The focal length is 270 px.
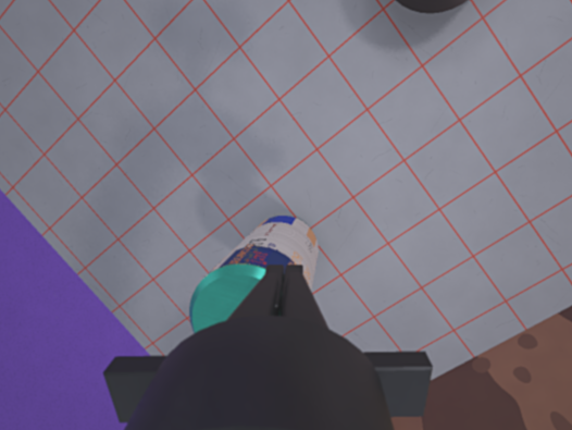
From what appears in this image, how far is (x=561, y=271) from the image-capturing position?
227 mm

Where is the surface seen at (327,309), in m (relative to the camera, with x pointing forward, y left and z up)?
(0.278, -0.044, -0.095)

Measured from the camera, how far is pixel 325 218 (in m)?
0.257

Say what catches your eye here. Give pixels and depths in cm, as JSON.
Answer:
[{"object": "can", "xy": [250, 266], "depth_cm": 15.0}]

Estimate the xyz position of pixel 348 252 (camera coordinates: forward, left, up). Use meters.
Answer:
(0.260, -0.061, -0.035)

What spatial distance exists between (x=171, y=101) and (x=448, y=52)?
9.58 inches

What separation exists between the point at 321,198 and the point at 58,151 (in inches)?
10.47

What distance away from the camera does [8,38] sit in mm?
275

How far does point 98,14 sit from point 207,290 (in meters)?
0.270

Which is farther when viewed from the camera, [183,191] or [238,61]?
[183,191]

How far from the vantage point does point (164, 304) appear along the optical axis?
0.312 m

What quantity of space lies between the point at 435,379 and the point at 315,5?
754mm

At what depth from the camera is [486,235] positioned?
0.232 metres

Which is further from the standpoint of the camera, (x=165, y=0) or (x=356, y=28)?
(x=165, y=0)

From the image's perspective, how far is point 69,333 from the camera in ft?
5.129

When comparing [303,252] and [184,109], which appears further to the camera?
[184,109]

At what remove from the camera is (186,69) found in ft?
0.819

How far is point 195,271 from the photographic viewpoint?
29.6 centimetres
